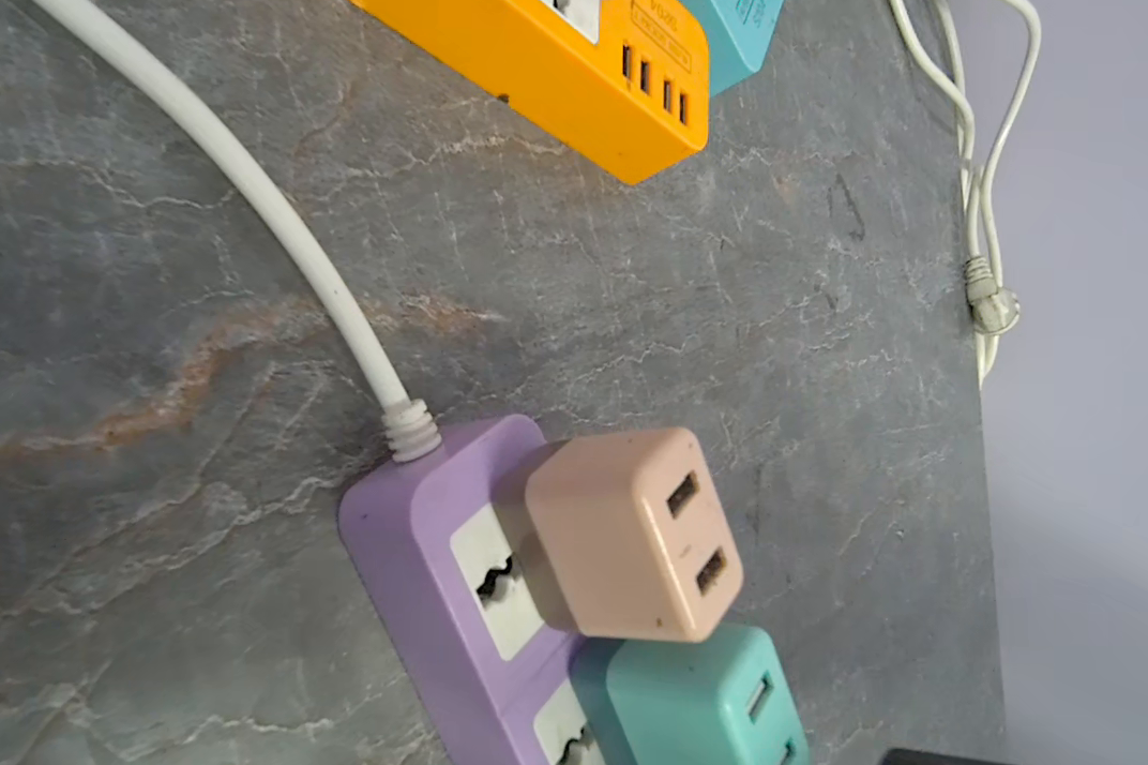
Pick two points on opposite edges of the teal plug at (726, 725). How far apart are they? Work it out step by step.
Real size ~ 5.0 cm
Edges: (596, 739), (798, 718)
Size in pixels = sqrt((798 - 596)**2 + (739 - 718)**2) = 203 px
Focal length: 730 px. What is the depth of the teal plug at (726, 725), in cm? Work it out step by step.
Distance from the camera = focal length * real size / size in pixels = 730 * 5.0 / 203 = 18.0 cm
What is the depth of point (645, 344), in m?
0.28
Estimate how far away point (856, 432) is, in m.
0.40
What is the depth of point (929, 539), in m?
0.46
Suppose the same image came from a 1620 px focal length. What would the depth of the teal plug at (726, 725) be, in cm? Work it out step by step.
Distance from the camera = focal length * real size / size in pixels = 1620 * 5.0 / 203 = 39.9 cm
